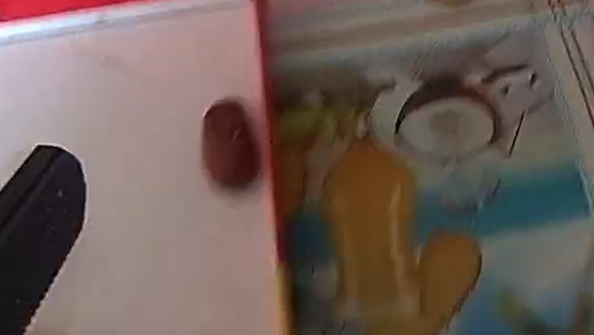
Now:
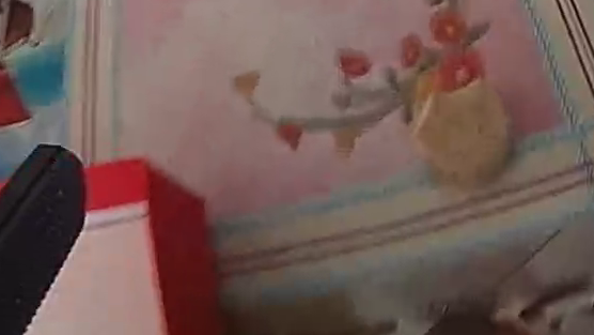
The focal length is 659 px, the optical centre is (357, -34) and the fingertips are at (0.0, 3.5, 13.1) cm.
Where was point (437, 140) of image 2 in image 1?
out of view
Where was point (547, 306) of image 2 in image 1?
[499, 78]
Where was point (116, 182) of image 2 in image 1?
out of view
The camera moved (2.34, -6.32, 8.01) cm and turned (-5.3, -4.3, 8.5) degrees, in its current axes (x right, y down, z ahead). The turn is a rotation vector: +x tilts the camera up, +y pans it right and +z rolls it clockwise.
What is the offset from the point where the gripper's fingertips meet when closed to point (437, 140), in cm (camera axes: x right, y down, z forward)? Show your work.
In image 1: out of view, so can't triangulate
Estimated depth ≈ 14.0 cm
Right of the camera = (x − centre x) × depth / focal length = (437 − 357) × 14.0 / 659 = 1.7 cm
Down from the camera = (y − centre y) × depth / focal length = (140 − (-34)) × 14.0 / 659 = 3.7 cm
Offset = (right, down, depth) − fingertips = (1.7, 3.7, 14.0) − (0.0, 3.5, 13.1) = (1.7, 0.2, 0.9) cm
Would the fingertips close on that exact spot? maybe
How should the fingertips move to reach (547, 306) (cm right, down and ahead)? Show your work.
In image 1: (499, 78)
Lens distortion: too large to triangulate
Estimated depth ≈ 12.2 cm
Right of the camera ≈ 4.0 cm
Down from the camera ≈ 7.2 cm
Offset = (right, down, depth) − fingertips = (4.0, 7.2, 12.2) − (0.0, 3.5, 13.1) = (4.0, 3.7, -0.9) cm
Would the fingertips close on that exact spot? no
